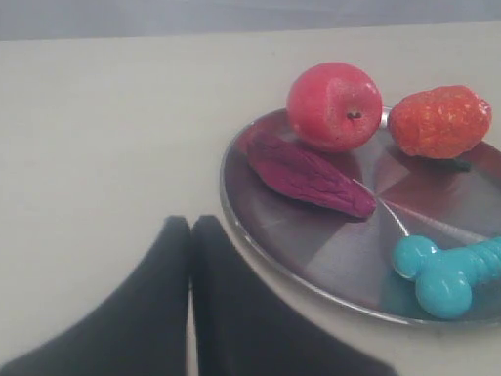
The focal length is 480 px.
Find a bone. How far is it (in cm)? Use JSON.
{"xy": [444, 274], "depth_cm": 28.7}
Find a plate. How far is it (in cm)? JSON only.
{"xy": [274, 246], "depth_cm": 33.3}
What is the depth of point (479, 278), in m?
0.295
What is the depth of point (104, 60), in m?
0.593
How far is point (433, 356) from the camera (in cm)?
27.3
